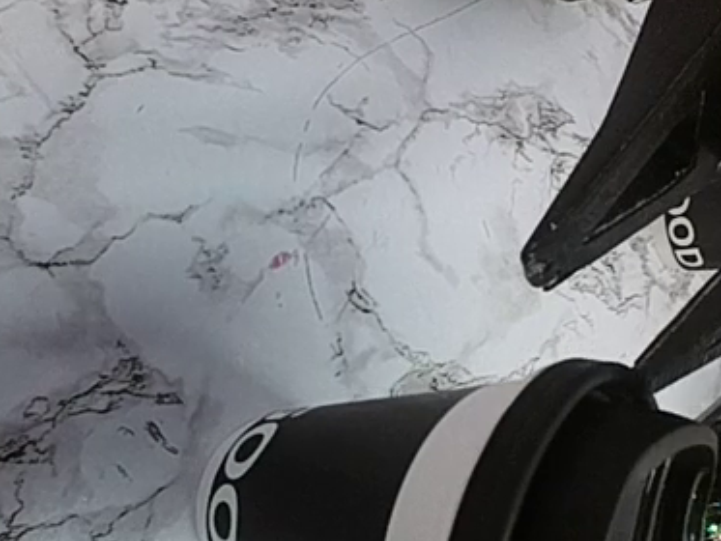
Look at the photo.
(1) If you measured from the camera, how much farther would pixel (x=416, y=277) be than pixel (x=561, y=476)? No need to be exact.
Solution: 6 in.
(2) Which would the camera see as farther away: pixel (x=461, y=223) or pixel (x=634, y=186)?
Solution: Pixel (x=461, y=223).
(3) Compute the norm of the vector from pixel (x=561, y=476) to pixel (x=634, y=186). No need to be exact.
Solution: 3 in.
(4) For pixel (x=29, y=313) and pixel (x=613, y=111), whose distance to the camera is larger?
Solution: Pixel (x=29, y=313).
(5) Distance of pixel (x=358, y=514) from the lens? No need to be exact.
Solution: 5 in.
